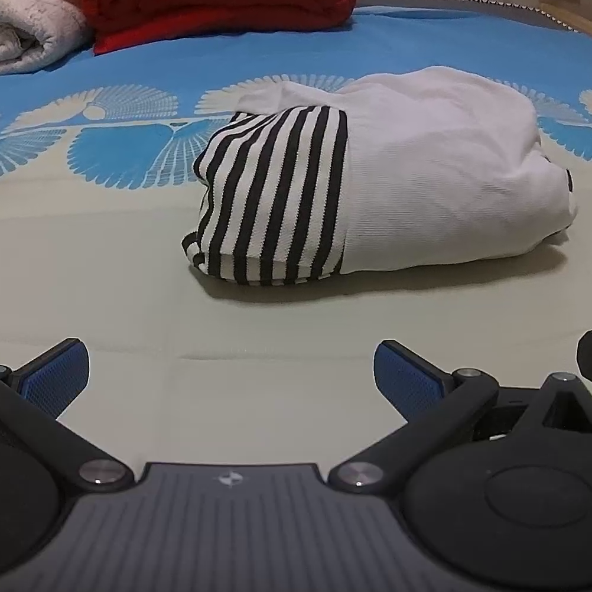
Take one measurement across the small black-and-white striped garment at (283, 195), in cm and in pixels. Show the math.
Actual size ≈ 9.2 cm
Edges: (204, 195), (344, 195)
Apparent size = 344 − 204 = 140 px
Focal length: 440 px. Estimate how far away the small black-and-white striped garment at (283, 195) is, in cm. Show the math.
Distance from the camera = focal length × actual size ÷ apparent size = 440 × 9.2 ÷ 140 = 28.9 cm
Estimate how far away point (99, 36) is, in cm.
89.1
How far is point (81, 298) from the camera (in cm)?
31.3
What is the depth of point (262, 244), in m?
0.27
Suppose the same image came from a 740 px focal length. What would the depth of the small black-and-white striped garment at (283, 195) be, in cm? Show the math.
Distance from the camera = focal length × actual size ÷ apparent size = 740 × 9.2 ÷ 140 = 48.6 cm
